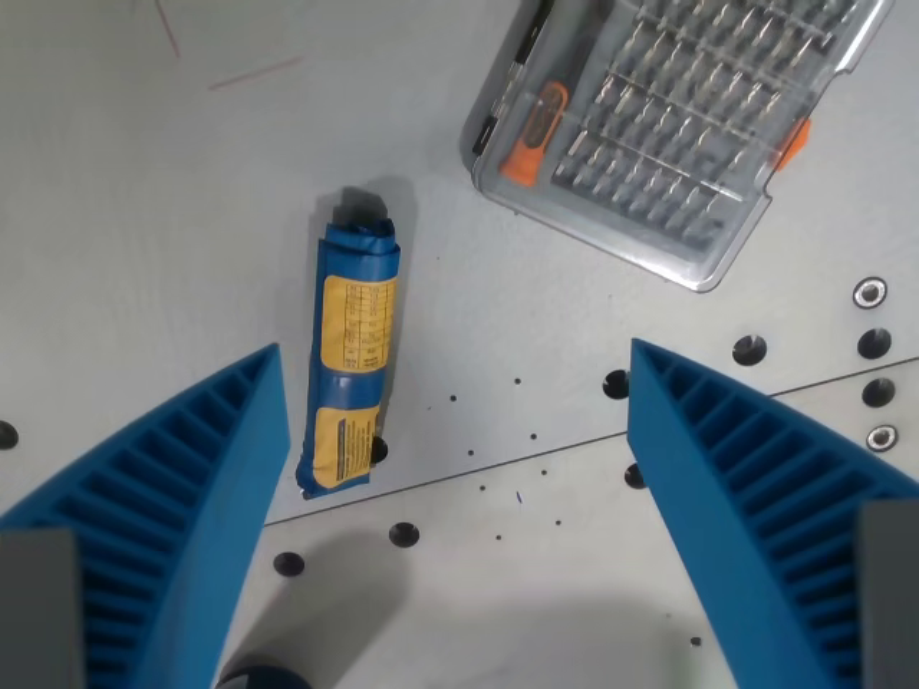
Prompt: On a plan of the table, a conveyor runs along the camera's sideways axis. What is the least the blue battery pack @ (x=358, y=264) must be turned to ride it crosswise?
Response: ~13 deg.

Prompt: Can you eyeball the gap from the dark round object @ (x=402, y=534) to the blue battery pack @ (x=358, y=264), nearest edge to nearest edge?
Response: ~4.8cm.

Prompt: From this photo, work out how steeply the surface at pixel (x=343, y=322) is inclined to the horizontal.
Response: ~20 deg.

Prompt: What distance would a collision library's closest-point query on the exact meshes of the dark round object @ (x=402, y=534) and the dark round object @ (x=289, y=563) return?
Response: ~5.3cm.

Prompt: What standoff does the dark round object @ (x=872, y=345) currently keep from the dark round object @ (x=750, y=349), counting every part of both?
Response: ~4.9cm.

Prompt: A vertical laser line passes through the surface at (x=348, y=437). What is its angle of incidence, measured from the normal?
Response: ~8 deg.

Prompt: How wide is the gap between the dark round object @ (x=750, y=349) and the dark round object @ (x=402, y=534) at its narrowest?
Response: ~20.3cm.

